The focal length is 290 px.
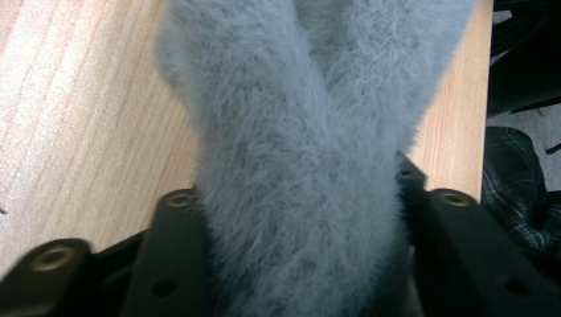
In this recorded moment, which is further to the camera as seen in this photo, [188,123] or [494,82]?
[494,82]

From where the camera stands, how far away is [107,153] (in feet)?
0.321

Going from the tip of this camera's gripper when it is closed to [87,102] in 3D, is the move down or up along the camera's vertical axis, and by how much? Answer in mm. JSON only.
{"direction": "up", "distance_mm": 21}

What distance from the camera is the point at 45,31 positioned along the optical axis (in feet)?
0.317

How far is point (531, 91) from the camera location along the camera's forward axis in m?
0.274

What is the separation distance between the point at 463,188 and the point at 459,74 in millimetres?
63

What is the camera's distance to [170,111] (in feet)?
0.351

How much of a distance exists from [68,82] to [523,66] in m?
0.345

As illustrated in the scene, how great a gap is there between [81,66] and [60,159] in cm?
3.3

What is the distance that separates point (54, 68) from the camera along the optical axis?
0.096 meters

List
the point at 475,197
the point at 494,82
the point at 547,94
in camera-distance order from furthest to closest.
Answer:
the point at 494,82 → the point at 547,94 → the point at 475,197

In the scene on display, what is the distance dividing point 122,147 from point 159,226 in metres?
0.046

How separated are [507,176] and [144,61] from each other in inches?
12.68

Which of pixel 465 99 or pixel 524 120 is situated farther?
pixel 524 120

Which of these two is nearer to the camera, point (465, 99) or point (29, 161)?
point (29, 161)

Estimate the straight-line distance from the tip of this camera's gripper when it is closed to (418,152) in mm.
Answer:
66

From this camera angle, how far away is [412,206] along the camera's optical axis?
78 millimetres

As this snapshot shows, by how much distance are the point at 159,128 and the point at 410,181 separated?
0.087 m

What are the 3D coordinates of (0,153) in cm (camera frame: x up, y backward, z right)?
(0.1, -8.8, -8.6)

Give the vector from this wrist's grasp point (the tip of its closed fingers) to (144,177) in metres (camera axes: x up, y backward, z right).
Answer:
(-0.005, 0.011, -0.058)

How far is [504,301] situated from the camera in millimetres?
46

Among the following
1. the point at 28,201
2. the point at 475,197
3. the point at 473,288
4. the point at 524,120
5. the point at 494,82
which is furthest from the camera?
the point at 524,120

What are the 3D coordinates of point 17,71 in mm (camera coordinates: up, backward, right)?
(28, -92, -85)

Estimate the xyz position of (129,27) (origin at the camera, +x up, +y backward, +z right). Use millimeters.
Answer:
(49, -106, -56)

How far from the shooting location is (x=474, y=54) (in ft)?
0.539

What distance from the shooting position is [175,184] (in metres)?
0.104

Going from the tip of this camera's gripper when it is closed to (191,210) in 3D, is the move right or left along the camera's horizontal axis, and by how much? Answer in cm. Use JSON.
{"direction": "left", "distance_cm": 3.3}
